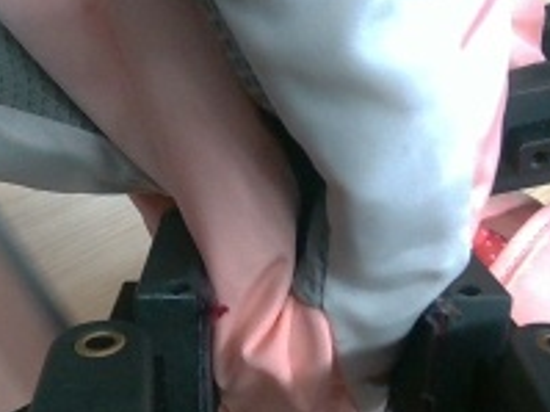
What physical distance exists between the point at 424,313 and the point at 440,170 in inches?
0.82

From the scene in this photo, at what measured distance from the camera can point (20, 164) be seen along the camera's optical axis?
8.7 centimetres

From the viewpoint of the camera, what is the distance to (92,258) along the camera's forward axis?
0.879ft

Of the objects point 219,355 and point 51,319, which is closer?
point 219,355

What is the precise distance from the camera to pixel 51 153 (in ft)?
0.285

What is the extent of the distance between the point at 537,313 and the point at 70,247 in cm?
21.4

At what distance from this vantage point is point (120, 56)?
8.0 centimetres

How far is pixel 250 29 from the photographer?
6.2cm

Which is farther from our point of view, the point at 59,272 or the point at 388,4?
the point at 59,272

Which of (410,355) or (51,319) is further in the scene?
(51,319)

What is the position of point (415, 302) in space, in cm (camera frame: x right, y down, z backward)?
(1.9, 1.3, -8.0)

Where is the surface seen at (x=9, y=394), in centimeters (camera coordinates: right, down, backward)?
(-10.5, 7.4, -22.8)

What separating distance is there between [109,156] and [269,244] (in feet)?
0.097

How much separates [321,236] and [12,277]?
0.208m

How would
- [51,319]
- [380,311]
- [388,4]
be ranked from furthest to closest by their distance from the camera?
[51,319], [380,311], [388,4]

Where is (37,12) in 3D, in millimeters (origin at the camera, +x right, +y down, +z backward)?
(-32, -26, -79)

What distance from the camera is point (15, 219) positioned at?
260 mm

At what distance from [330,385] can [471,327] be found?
0.070ft

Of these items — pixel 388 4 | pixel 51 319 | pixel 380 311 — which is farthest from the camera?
pixel 51 319

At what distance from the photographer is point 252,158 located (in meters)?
0.078

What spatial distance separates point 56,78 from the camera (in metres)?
0.085

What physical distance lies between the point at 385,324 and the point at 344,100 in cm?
3.3

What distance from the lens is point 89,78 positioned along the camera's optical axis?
3.23 inches
